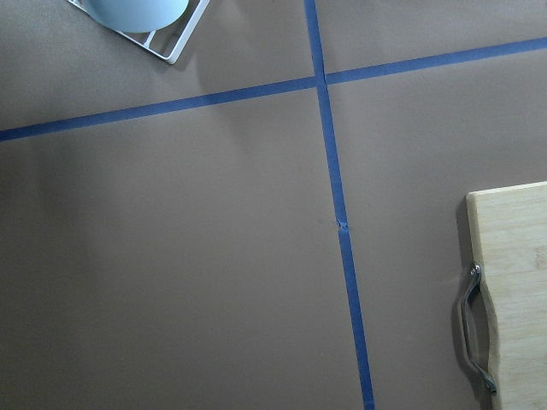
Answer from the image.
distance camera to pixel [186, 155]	37 centimeters
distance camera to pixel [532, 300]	34 centimeters
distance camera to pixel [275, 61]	36 centimeters
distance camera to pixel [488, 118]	35 centimeters
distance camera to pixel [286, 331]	37 centimeters
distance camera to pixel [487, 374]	35 centimeters
